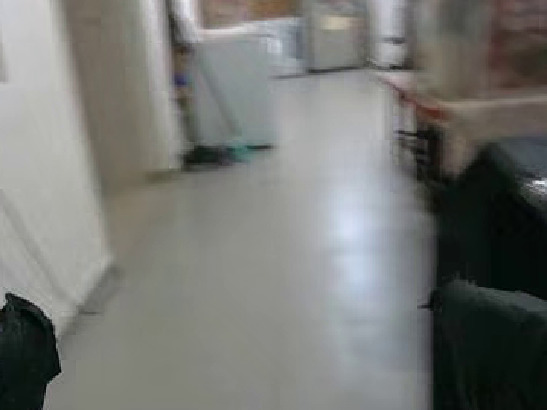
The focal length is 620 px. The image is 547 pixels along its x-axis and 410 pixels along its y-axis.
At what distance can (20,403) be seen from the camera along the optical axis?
0.082 meters

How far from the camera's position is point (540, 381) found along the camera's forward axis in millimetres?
79

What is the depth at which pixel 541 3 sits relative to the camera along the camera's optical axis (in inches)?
43.47

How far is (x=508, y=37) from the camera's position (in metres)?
1.125

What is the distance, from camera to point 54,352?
3.92 inches

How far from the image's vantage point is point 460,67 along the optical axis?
1183mm

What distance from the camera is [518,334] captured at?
8.4 centimetres

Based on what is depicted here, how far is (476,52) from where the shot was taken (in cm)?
114.1

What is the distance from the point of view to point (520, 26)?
111.8 cm

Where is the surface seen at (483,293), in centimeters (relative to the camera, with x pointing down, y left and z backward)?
(1.4, -3.2, -9.8)

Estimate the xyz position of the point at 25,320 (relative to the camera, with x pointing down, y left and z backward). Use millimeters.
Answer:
(18, 38, -91)
